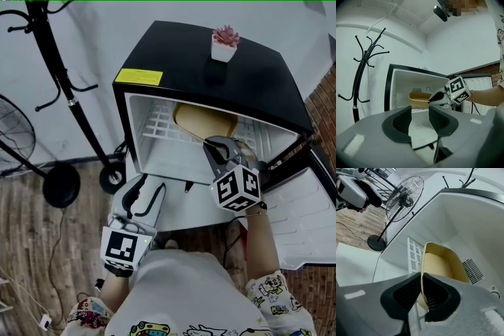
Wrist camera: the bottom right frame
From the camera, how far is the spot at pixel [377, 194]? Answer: 98 millimetres
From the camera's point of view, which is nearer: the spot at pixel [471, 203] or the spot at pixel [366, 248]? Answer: the spot at pixel [471, 203]
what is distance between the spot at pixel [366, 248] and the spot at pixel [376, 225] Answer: 879 millimetres
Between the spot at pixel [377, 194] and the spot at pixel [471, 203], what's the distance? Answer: 203 millimetres
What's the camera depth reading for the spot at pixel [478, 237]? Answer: 131 millimetres
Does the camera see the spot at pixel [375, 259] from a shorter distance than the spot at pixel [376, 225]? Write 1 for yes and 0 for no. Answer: 1
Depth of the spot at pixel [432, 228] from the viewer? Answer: 239 millimetres
